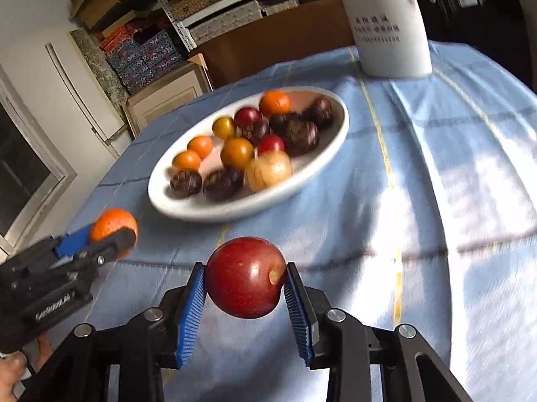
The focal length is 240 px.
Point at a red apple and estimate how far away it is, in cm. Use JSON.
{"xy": [244, 276], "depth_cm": 10.3}
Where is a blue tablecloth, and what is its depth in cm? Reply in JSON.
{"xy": [423, 195], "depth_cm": 15.8}
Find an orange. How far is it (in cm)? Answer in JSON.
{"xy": [112, 225], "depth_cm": 17.5}
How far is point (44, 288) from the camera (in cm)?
10.2
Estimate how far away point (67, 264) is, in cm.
12.4
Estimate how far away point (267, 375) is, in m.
0.124
